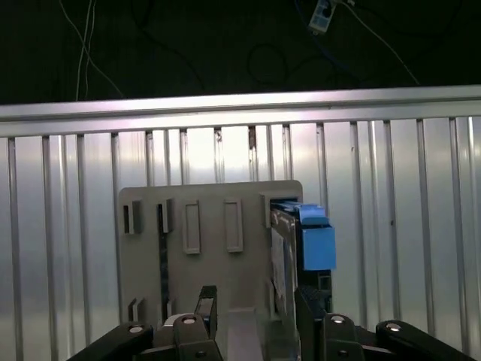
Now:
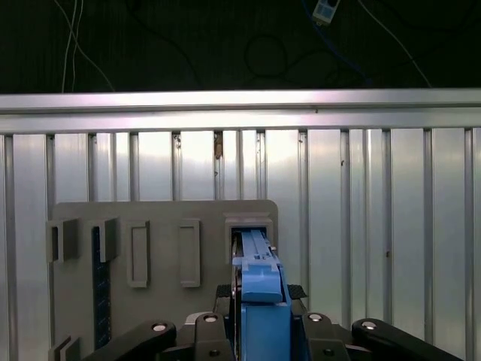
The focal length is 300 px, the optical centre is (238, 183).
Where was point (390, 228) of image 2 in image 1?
[393, 200]
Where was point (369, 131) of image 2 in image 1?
[373, 122]
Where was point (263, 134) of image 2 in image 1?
[287, 128]
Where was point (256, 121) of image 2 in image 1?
[282, 117]
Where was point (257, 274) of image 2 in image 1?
[309, 209]
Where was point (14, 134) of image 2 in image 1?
[85, 133]
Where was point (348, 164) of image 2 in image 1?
[357, 149]
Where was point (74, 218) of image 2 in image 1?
[137, 199]
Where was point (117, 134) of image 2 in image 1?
[169, 131]
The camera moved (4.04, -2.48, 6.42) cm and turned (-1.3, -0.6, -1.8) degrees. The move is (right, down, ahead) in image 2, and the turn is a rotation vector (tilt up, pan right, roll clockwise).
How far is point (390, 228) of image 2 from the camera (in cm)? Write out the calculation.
Match in image 1: (393, 200)
Lens distortion: small
Corrected for the turn = (393, 200) rotated by (1.3, 0.6, 1.8) degrees = (396, 198)
Disparity in y = 198 - 228 = -30 px
Pixels from centre = 198 - 183 = 15 px
Depth = (focal length * move down - pixels from centre * move ahead) / disparity = (300 * (-2.48) - 15 * 6.42) / (-30) = (-744 - 96.3) / (-30) = -840.3 / (-30) = 28.0 cm
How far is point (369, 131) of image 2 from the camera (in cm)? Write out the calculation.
Match in image 1: (373, 122)
Lens distortion: small
Corrected for the turn = (373, 122) rotated by (1.3, 0.6, 1.8) degrees = (379, 119)
Disparity in y = 119 - 131 = -12 px
Pixels from centre = 119 - 183 = -64 px
Depth = (focal length * move down - pixels from centre * move ahead) / disparity = (300 * (-2.48) - (-64) * 6.42) / (-12) = (-744 - (-410.88)) / (-12) = -333.12 / (-12) = 27.8 cm
